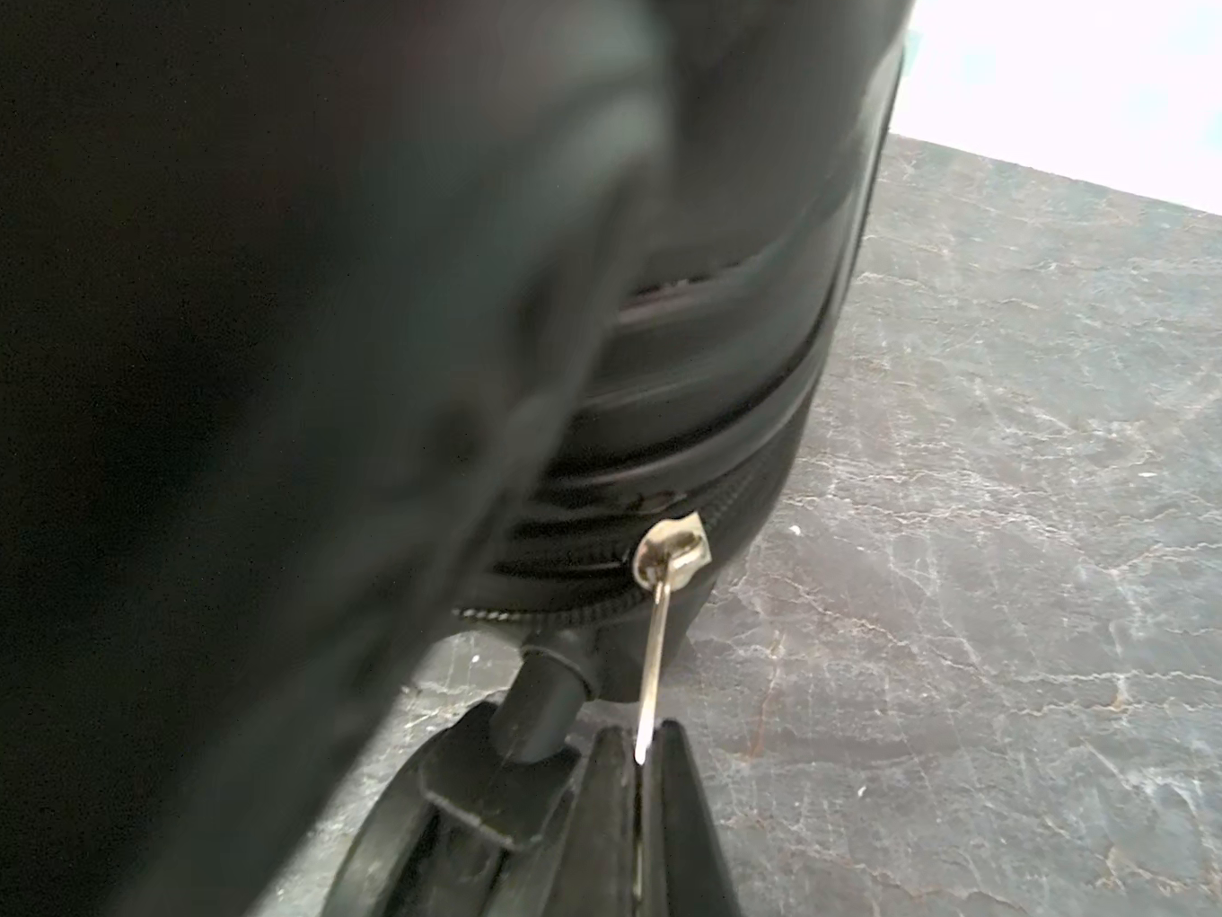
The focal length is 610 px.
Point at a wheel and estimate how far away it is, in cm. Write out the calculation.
Position in the image: (391, 856)
Edge pixels: (346, 853), (426, 882)
Span in pixels = sqrt((426 - 346)**2 + (882 - 853)**2) = 85 px
Actual span ~ 2.0 cm
Depth = focal length * actual span / span in pixels = 610 * 2.0 / 85 = 14.4 cm
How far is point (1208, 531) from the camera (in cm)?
26.5
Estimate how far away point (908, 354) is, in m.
0.319
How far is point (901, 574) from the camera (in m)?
0.236
